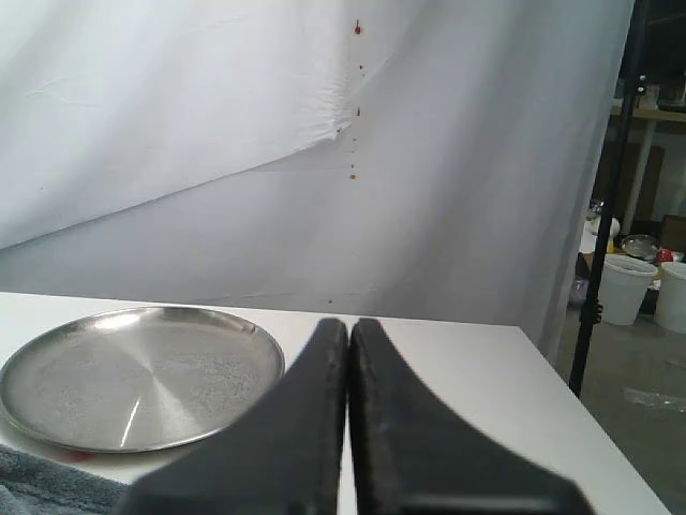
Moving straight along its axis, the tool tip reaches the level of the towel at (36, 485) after 18.7 centimetres.
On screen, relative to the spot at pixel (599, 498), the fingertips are higher.
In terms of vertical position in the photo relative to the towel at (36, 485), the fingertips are further up.
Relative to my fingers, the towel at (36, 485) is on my left.
